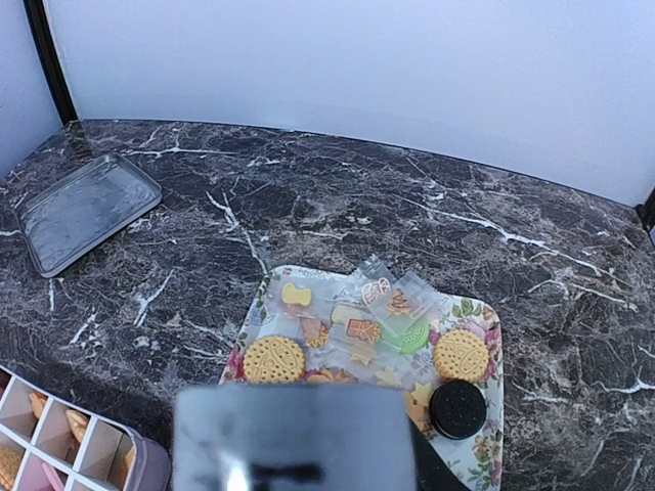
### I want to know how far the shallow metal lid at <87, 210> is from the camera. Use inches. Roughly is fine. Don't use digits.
Fifteen inches.

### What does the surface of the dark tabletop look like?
Dark marble with white veins

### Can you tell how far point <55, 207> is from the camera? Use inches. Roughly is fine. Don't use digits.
Sixteen inches.

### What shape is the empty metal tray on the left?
Rectangular with rounded corners

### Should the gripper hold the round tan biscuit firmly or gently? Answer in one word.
Gently

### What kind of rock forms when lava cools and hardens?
Igneous rock

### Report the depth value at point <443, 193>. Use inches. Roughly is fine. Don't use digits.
Sixteen inches.

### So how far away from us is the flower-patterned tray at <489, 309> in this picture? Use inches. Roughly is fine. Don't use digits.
Eleven inches.

